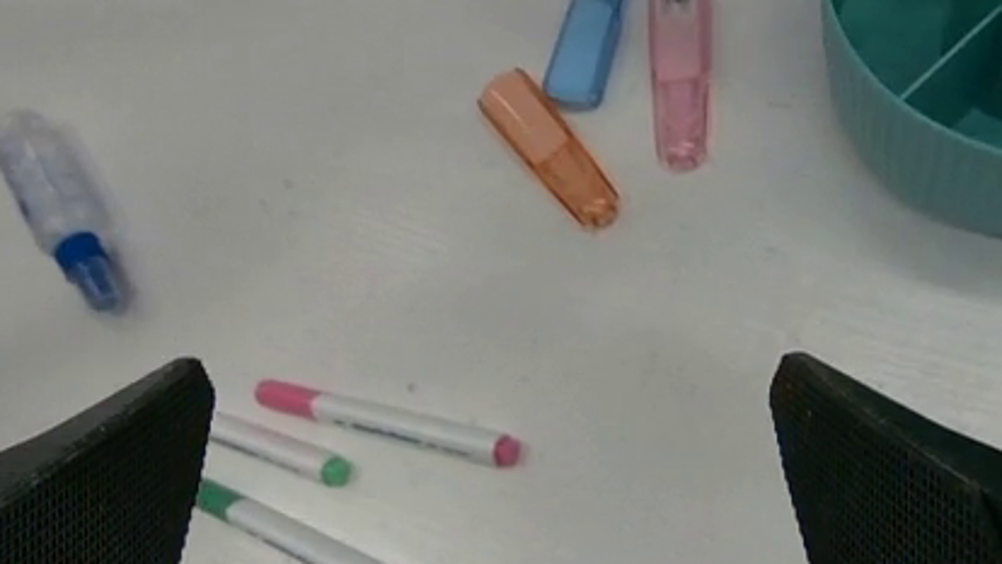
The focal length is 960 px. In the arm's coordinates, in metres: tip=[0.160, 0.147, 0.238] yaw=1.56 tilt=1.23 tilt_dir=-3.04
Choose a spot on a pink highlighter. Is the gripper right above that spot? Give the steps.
Pink highlighter: at (678, 3)
Spot straight below the gripper: (691, 485)
Gap right in the image ≈ 0.009 m
Gap up in the image ≈ 0.201 m
Image right, in the arm's axes = (cos(yaw), sin(yaw)) = (cos(1.56), sin(1.56)) = (0.011, 1.000)
Image up, in the arm's axes = (-sin(yaw), cos(yaw)) = (-1.000, 0.011)
Move = gap right · image right + gap up · image up = 0.009 · (0.011, 1.000) + 0.201 · (-1.000, 0.011) = (-0.201, 0.011) m
Target = tip + move = (0.160, 0.147) + (-0.201, 0.011) = (-0.041, 0.158) m
Length of the move = √((-0.201)² + 0.011²) = 0.201 m
Lined up (within 0.02 m)? 0.201 ≥ 0.02, so no
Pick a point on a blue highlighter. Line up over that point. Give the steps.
Blue highlighter: at (591, 22)
Spot straight below the gripper: (691, 485)
Gap right in the image ≈ -0.030 m
Gap up in the image ≈ 0.199 m
Image right, in the arm's axes = (cos(yaw), sin(yaw)) = (cos(1.56), sin(1.56)) = (0.011, 1.000)
Image up, in the arm's axes = (-sin(yaw), cos(yaw)) = (-1.000, 0.011)
Move = gap right · image right + gap up · image up = -0.030 · (0.011, 1.000) + 0.199 · (-1.000, 0.011) = (-0.199, -0.028) m
Target = tip + move = (0.160, 0.147) + (-0.199, -0.028) = (-0.039, 0.119) m
Length of the move = √((-0.199)² + (-0.028)²) = 0.201 m
Already lined up (within 0.02 m)? 0.201 ≥ 0.02, so no
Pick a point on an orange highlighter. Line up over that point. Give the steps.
Orange highlighter: at (516, 105)
Spot straight below the gripper: (691, 485)
Gap right in the image ≈ -0.065 m
Gap up in the image ≈ 0.163 m
Image right, in the arm's axes = (cos(yaw), sin(yaw)) = (cos(1.56), sin(1.56)) = (0.011, 1.000)
Image up, in the arm's axes = (-sin(yaw), cos(yaw)) = (-1.000, 0.011)
Move = gap right · image right + gap up · image up = -0.065 · (0.011, 1.000) + 0.163 · (-1.000, 0.011) = (-0.164, -0.063) m
Target = tip + move = (0.160, 0.147) + (-0.164, -0.063) = (-0.004, 0.084) m
Length of the move = √((-0.164)² + (-0.063)²) = 0.176 m
Already lined up (within 0.02 m)? 0.176 ≥ 0.02, so no
